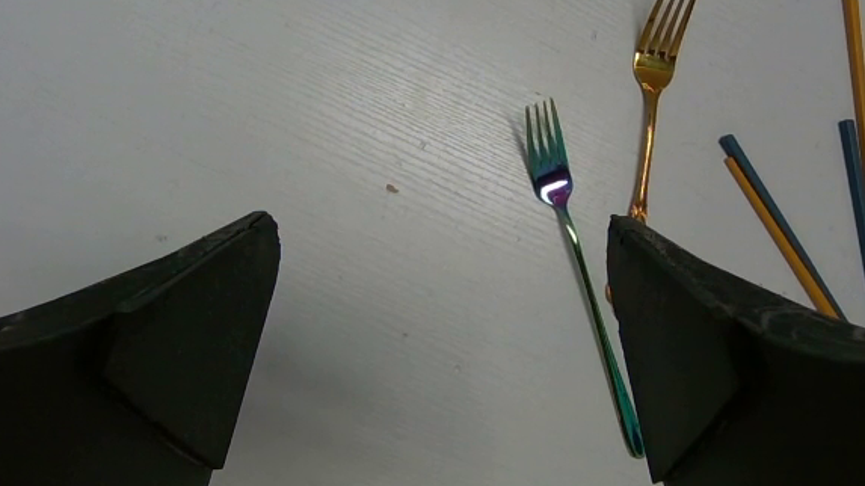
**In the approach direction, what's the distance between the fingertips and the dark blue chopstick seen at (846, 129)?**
7.0 in

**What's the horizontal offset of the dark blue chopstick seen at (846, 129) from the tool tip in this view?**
right 10.0 in

